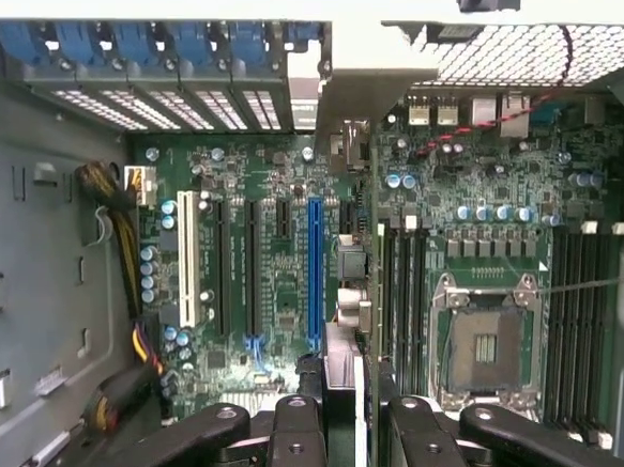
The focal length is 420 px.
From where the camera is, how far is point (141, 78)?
16.7cm

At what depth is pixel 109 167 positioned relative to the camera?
10.10 inches

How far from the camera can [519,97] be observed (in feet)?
0.804

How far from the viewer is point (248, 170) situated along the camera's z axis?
27.6 centimetres

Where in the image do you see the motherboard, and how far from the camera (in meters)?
(268,264), 0.278 meters

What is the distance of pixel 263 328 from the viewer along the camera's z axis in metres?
0.280

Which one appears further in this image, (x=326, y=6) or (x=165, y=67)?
(x=165, y=67)

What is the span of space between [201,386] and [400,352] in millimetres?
136

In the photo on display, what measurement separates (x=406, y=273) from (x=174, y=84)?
17.8 centimetres

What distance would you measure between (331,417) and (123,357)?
19.5 centimetres

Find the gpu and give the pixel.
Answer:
(349, 295)

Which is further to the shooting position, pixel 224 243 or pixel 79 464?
pixel 224 243

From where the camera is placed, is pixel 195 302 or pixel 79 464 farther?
pixel 195 302

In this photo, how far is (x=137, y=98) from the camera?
0.193m

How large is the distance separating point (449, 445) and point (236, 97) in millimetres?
162

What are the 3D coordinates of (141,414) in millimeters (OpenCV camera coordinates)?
(-97, 104, 238)

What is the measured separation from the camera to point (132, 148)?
0.898 ft

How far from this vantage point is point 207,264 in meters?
0.277

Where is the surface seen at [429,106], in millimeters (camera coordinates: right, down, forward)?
(72, -78, 259)
